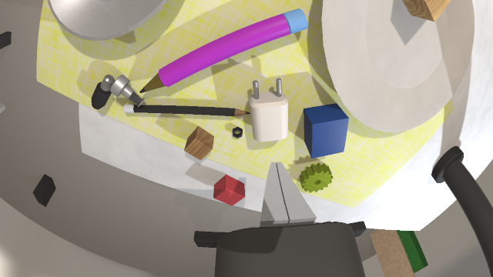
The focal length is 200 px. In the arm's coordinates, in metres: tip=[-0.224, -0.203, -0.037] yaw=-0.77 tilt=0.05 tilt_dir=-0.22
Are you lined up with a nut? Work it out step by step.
Nut: pixel (237, 130)
Going straight down, the gripper lands at: (267, 129)
Error right in the picture: about -0.026 m
Error up in the picture: about -0.014 m
Picture right, in the arm's axes = (cos(yaw), sin(yaw)) = (cos(-0.77), sin(-0.77)) = (0.718, -0.696)
Picture up, in the arm's axes = (-sin(yaw), cos(yaw)) = (0.696, 0.718)
Move = error right * picture right + error up * picture up = -0.026 * (0.718, -0.696) + (-0.014) * (0.696, 0.718) = (-0.028, 0.008) m
Target = tip + move = (-0.224, -0.203) + (-0.028, 0.008) = (-0.252, -0.195) m
Distance to move = sqrt((-0.028)^2 + 0.008^2) = 0.029 m
Lined up (within 0.02 m)? 0.029 >= 0.02, so no
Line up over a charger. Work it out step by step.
Charger: pixel (269, 114)
Going straight down, the gripper lands at: (267, 129)
Error right in the picture: about 0.001 m
Error up in the picture: about 0.015 m
Picture right, in the arm's axes = (cos(yaw), sin(yaw)) = (cos(-0.77), sin(-0.77)) = (0.718, -0.696)
Picture up, in the arm's axes = (-sin(yaw), cos(yaw)) = (0.696, 0.718)
Move = error right * picture right + error up * picture up = 0.001 * (0.718, -0.696) + 0.015 * (0.696, 0.718) = (0.011, 0.010) m
Target = tip + move = (-0.224, -0.203) + (0.011, 0.010) = (-0.213, -0.193) m
Distance to move = sqrt(0.011^2 + 0.010^2) = 0.015 m
Lined up before the move (within 0.02 m)? 0.015 < 0.02, so yes
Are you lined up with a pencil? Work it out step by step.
Pencil: pixel (182, 110)
Going straight down, the gripper lands at: (267, 129)
Error right in the picture: about -0.074 m
Error up in the picture: about 0.013 m
Picture right, in the arm's axes = (cos(yaw), sin(yaw)) = (cos(-0.77), sin(-0.77)) = (0.718, -0.696)
Picture up, in the arm's axes = (-sin(yaw), cos(yaw)) = (0.696, 0.718)
Move = error right * picture right + error up * picture up = -0.074 * (0.718, -0.696) + 0.013 * (0.696, 0.718) = (-0.044, 0.061) m
Target = tip + move = (-0.224, -0.203) + (-0.044, 0.061) = (-0.268, -0.142) m
Distance to move = sqrt((-0.044)^2 + 0.061^2) = 0.075 m
Lined up (within 0.02 m)? 0.075 >= 0.02, so no
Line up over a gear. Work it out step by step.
Gear: pixel (316, 175)
Going straight down, the gripper lands at: (267, 129)
Error right in the picture: about 0.066 m
Error up in the picture: about -0.077 m
Picture right, in the arm's axes = (cos(yaw), sin(yaw)) = (cos(-0.77), sin(-0.77)) = (0.718, -0.696)
Picture up, in the arm's axes = (-sin(yaw), cos(yaw)) = (0.696, 0.718)
Move = error right * picture right + error up * picture up = 0.066 * (0.718, -0.696) + (-0.077) * (0.696, 0.718) = (-0.006, -0.101) m
Target = tip + move = (-0.224, -0.203) + (-0.006, -0.101) = (-0.230, -0.304) m
Distance to move = sqrt((-0.006)^2 + (-0.101)^2) = 0.101 m
Lined up before the move (within 0.02 m)? 0.101 >= 0.02, so no
